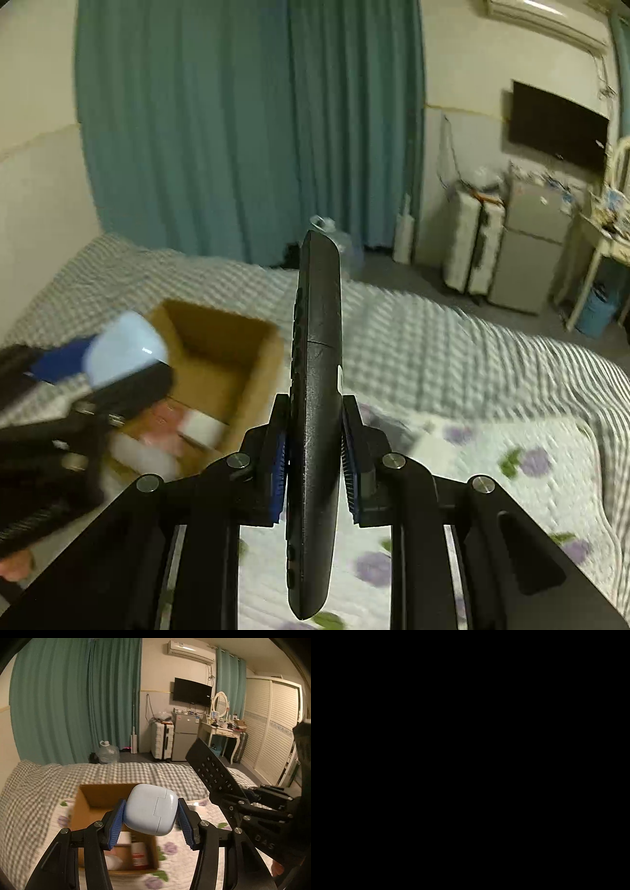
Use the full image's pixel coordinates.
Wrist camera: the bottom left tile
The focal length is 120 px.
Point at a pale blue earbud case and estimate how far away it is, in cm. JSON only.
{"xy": [151, 810], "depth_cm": 10.1}
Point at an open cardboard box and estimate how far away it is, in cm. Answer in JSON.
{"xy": [85, 812], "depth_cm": 29.6}
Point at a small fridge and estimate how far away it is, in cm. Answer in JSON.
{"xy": [185, 734], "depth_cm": 174.9}
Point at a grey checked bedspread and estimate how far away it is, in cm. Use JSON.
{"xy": [136, 774], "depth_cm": 48.4}
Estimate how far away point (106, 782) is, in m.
0.441
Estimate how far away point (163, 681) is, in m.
1.579
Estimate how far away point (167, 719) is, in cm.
162.1
